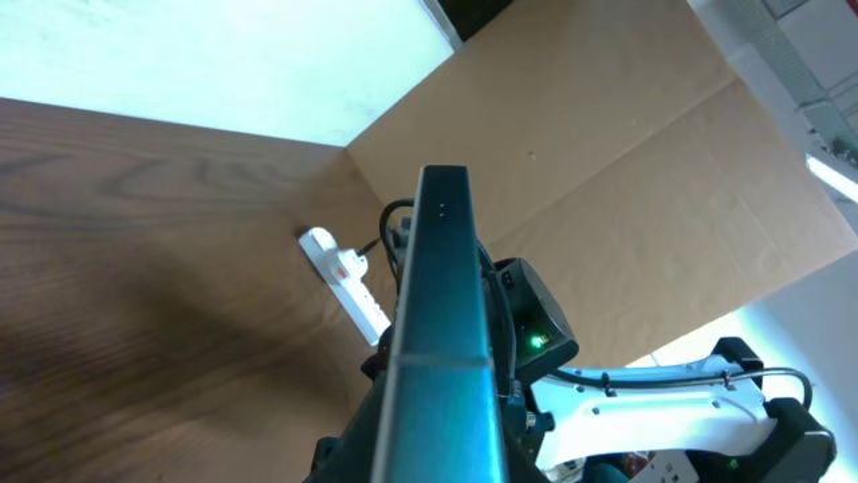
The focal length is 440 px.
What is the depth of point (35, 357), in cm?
30.6
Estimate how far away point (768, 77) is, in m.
2.904
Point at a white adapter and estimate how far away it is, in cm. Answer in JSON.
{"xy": [341, 267], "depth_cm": 65.6}
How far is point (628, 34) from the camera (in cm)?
87.5
